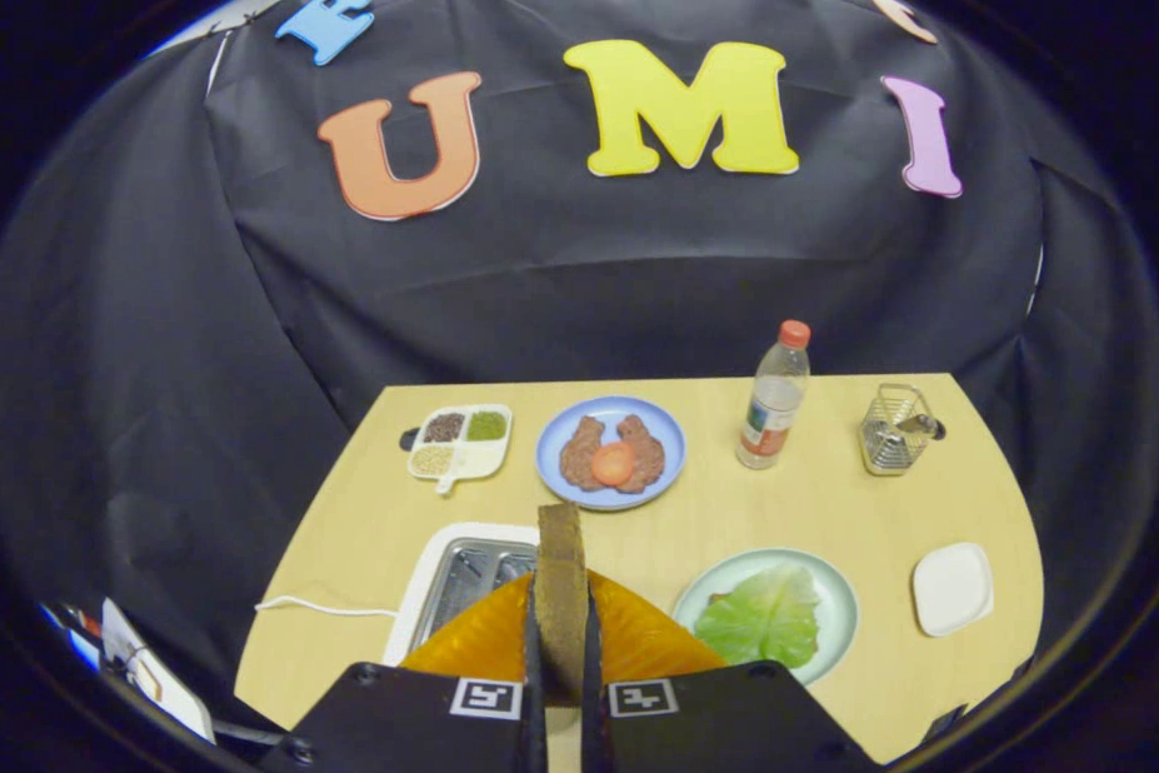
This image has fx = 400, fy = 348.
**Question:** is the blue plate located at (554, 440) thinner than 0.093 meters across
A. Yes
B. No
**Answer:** B. No

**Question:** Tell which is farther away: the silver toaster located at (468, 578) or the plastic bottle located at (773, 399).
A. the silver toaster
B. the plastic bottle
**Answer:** B. the plastic bottle

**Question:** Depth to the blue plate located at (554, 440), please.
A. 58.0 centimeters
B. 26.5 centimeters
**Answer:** A. 58.0 centimeters

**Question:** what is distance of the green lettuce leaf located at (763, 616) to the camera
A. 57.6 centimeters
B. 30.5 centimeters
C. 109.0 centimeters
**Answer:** B. 30.5 centimeters

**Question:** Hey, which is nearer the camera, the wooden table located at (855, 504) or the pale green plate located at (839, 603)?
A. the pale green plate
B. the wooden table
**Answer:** A. the pale green plate

